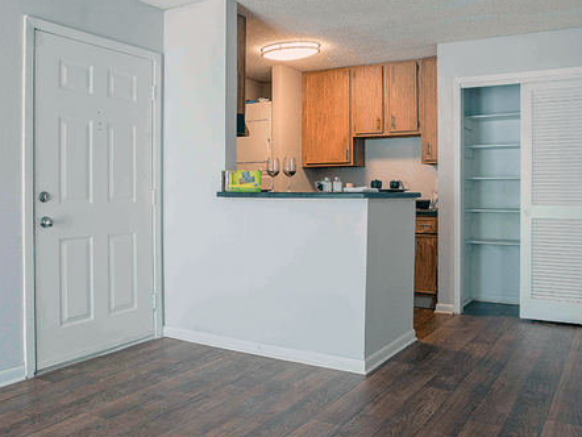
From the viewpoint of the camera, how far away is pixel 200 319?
13.1 ft

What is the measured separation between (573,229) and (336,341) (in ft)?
8.27

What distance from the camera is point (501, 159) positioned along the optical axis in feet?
18.5

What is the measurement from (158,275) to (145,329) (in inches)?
16.3

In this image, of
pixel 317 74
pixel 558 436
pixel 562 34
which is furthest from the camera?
pixel 317 74

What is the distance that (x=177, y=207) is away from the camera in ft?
13.5

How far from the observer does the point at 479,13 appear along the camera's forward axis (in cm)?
422

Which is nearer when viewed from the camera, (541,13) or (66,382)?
(66,382)

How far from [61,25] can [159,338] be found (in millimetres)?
2309

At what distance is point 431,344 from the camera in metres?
3.98

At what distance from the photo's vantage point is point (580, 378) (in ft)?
10.6

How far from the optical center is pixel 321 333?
344 centimetres

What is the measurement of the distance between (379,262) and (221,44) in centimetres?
194

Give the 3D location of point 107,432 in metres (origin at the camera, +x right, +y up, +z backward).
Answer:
(-0.84, -0.98, -2.47)

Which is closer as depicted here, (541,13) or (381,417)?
(381,417)

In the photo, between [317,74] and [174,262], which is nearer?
[174,262]

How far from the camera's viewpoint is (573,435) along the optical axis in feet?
8.04

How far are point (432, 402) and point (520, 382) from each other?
0.67 meters

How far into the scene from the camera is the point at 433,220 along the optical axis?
5.26 metres

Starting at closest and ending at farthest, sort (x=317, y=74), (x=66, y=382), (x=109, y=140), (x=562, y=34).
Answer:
1. (x=66, y=382)
2. (x=109, y=140)
3. (x=562, y=34)
4. (x=317, y=74)

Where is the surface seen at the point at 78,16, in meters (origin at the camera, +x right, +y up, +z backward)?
(-1.40, 1.33, -3.55)

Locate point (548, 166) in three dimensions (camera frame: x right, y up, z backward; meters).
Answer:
(2.23, 0.45, -4.67)

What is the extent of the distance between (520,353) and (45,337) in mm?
3158
